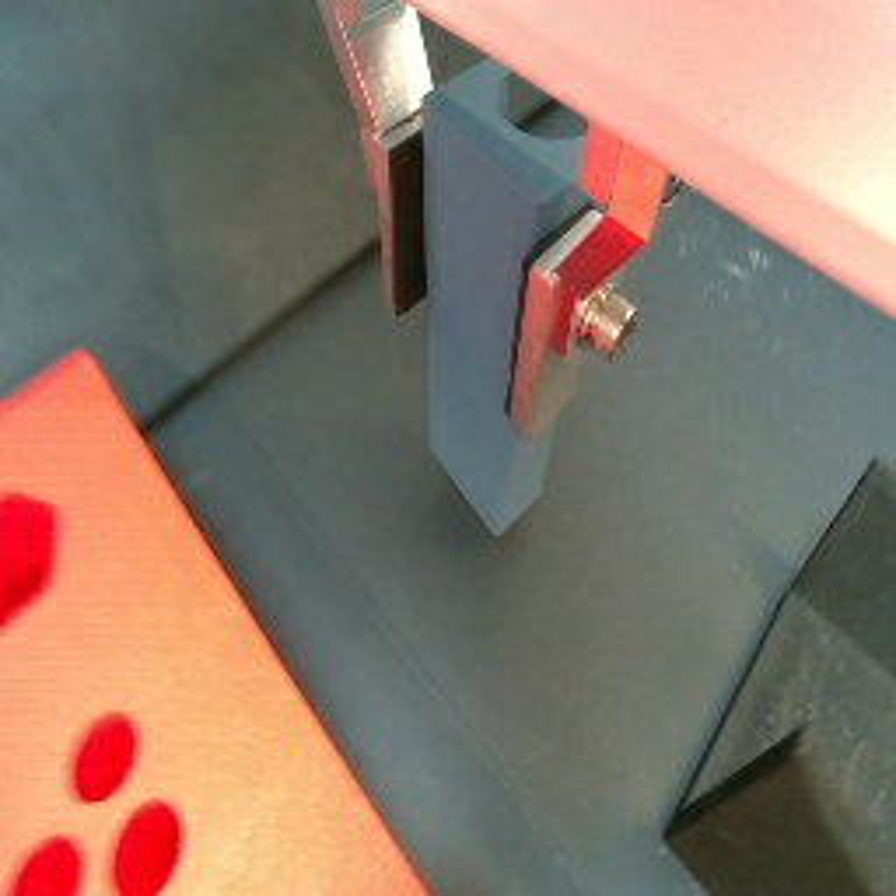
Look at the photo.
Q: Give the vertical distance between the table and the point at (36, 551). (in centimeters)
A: 3.6cm
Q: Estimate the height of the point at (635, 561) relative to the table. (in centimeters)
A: 0.0cm
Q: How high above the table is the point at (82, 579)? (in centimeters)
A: 5.0cm
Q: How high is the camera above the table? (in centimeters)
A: 17.8cm
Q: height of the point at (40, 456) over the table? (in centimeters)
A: 5.0cm
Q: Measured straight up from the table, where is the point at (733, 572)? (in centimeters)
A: 0.0cm
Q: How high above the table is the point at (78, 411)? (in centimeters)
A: 5.0cm
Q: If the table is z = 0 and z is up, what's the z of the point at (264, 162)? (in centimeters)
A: 4.2cm
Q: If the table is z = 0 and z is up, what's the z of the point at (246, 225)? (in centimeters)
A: 3.1cm
